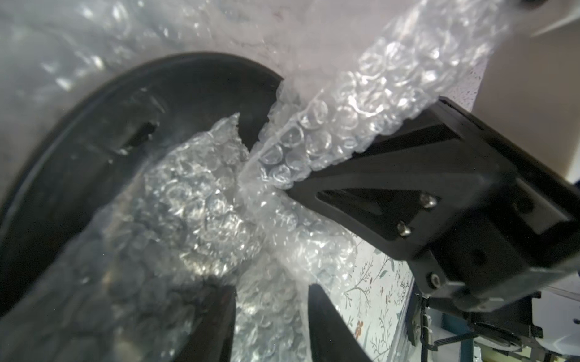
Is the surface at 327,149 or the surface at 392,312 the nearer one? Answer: the surface at 327,149
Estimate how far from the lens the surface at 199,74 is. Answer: 3.2 inches
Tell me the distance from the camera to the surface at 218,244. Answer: 3.5 inches
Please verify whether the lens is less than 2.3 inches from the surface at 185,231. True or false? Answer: false
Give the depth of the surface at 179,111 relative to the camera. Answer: 3.1 inches
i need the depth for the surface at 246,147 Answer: 3.8 inches
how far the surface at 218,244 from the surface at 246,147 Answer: 1.7 inches
